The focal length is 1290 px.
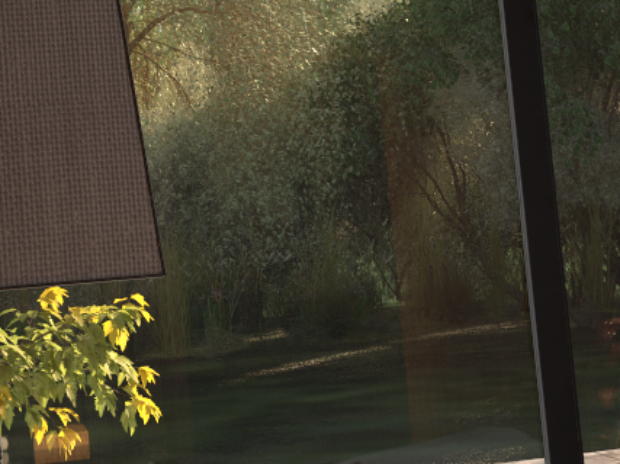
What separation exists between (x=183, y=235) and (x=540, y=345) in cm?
62

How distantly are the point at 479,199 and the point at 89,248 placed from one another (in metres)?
1.44

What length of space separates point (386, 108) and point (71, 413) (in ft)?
2.30

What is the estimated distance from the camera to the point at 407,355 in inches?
83.2

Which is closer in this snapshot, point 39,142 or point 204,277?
point 39,142

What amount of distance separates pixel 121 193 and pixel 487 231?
1.43 metres

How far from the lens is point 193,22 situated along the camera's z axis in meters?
2.04

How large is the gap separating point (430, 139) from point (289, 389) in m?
0.47

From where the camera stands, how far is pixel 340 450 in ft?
6.83

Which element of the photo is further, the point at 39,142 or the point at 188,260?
the point at 188,260

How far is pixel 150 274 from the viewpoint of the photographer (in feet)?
2.56

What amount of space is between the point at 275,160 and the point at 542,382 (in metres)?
0.57

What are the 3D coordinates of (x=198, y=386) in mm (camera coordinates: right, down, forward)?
(-175, 240, 2025)

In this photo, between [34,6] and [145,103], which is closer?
[34,6]

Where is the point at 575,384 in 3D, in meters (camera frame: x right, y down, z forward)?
(0.44, 0.25, 2.23)

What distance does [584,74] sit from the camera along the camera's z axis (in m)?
2.26

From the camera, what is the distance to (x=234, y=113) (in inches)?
80.7

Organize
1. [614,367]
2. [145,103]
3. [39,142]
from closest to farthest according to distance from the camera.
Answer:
[39,142] < [145,103] < [614,367]

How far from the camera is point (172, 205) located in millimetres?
2021

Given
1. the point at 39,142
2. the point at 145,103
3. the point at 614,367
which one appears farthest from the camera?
the point at 614,367

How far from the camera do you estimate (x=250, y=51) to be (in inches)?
81.1

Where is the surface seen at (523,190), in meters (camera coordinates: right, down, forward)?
(0.35, -0.07, 2.17)

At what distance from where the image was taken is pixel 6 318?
6.40ft
